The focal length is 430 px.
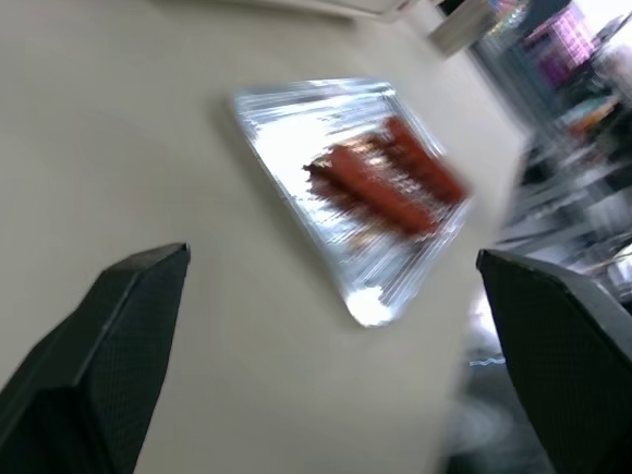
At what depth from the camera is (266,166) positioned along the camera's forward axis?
21.0 cm

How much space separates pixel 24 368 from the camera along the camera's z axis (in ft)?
0.187

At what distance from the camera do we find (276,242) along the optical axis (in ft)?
0.629

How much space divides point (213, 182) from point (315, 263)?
59 millimetres

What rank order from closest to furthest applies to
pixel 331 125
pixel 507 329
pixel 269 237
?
pixel 507 329 → pixel 269 237 → pixel 331 125

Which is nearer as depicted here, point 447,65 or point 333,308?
point 333,308

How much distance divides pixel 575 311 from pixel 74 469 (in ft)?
0.257

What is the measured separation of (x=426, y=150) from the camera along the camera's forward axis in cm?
31.9

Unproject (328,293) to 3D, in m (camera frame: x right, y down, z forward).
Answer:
(0.006, 0.026, 0.198)

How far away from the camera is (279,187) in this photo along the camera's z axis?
20.9cm

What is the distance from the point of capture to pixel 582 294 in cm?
7.2

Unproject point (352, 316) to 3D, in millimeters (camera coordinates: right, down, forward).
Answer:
(17, 37, 202)

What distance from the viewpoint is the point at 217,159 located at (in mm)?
192

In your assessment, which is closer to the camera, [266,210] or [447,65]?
[266,210]

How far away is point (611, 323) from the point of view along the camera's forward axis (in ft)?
0.216

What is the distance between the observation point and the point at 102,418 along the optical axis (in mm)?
60

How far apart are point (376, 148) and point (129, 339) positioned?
249mm

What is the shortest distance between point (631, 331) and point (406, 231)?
0.670 feet

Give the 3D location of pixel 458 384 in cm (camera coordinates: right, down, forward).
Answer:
(7.6, 7.9, 23.3)

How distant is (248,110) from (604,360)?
19.5cm

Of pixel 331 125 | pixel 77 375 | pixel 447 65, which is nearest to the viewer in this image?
pixel 77 375

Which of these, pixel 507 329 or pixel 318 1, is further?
pixel 318 1

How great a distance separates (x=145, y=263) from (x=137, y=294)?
0.035 feet
